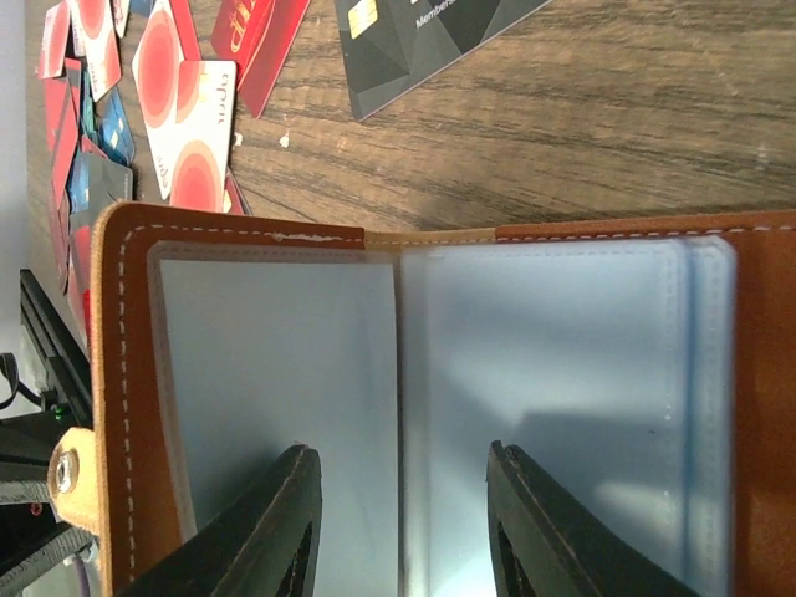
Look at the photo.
L/R of the red card at column 255, row 31 w.r.t. gripper ... Left.
the black card at column 399, row 42 gripper-relative location ... 0.1 centimeters left, then 7.9 centimeters up, then 7.0 centimeters forward.
in-hand camera vertical offset from the gripper's centerline to the red card at column 255, row 31 ... 8.5 centimeters up.
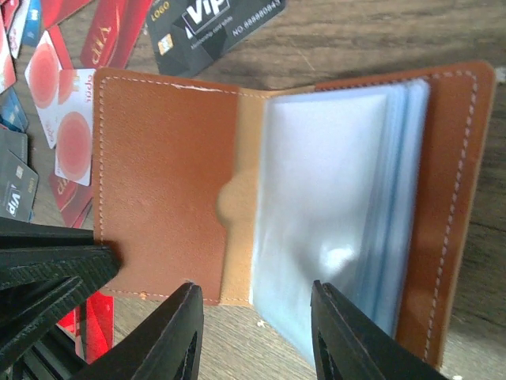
L/R of the black rectangular VIP card at column 192, row 32 w.r.t. gripper ... Left.
the brown leather cover at column 168, row 156 gripper-relative location ... 3.7 centimeters left, then 2.9 centimeters up, then 5.1 centimeters forward.
in-hand camera vertical offset from the gripper's centerline to the black rectangular VIP card at column 192, row 32 ... 7.9 centimeters up.
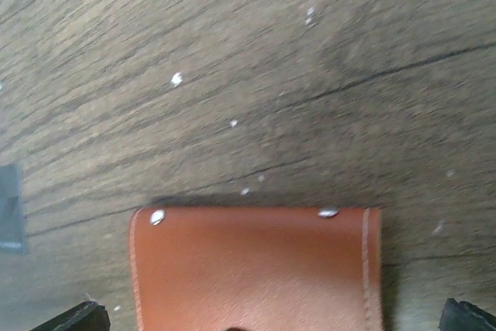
L/R of the dark card w.r.t. gripper ... Left.
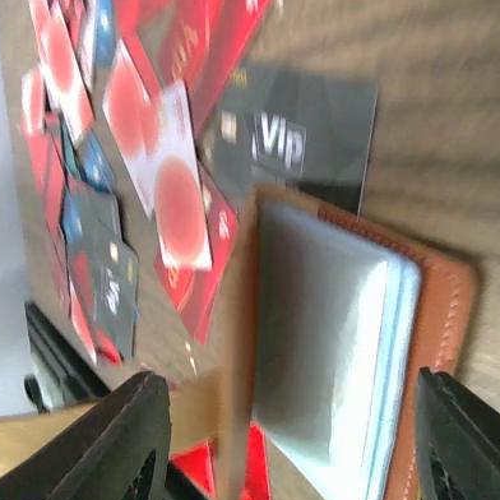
L/R of the red card at column 190, row 288 w.r.t. gripper ... Left.
